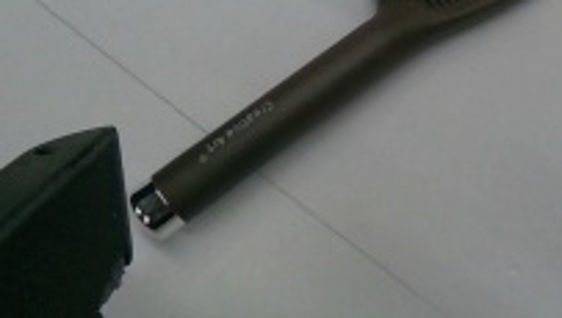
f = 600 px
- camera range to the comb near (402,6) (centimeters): 20
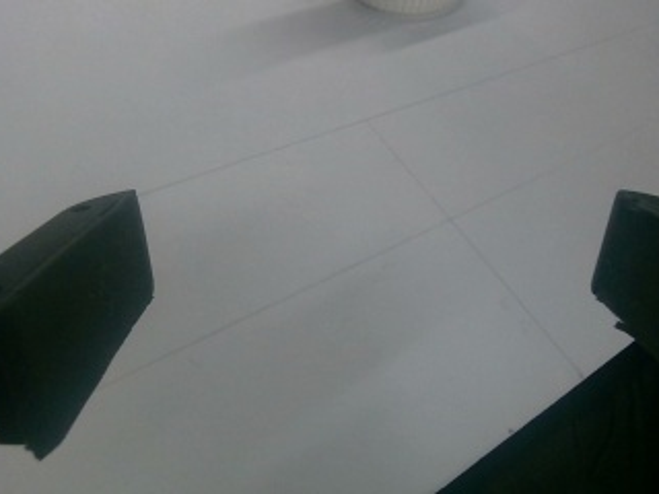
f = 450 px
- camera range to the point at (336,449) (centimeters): 19
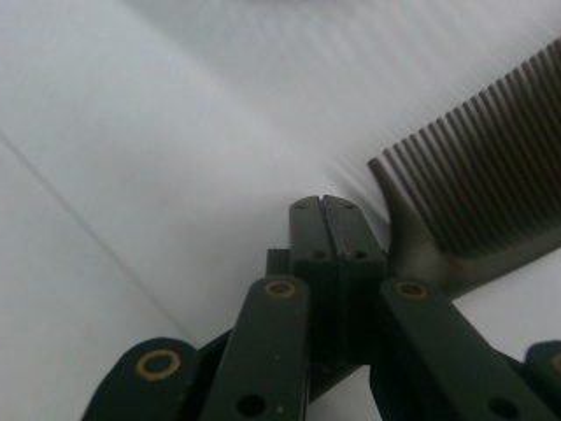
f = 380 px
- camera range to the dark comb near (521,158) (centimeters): 9
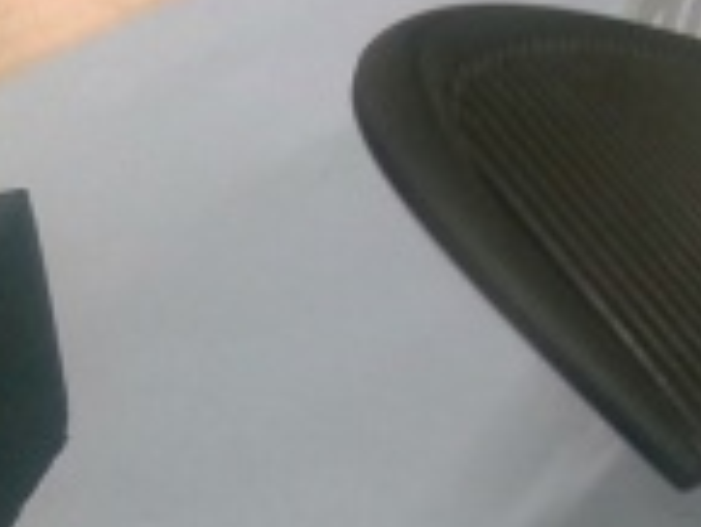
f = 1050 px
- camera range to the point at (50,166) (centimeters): 26
